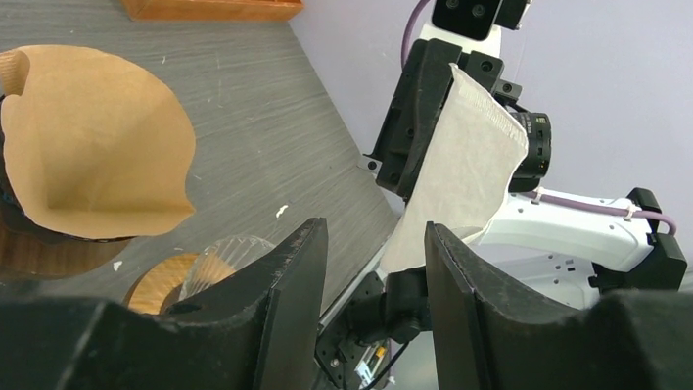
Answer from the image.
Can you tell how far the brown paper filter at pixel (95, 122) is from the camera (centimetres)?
24.6 cm
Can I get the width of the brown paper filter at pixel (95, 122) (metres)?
0.091 m
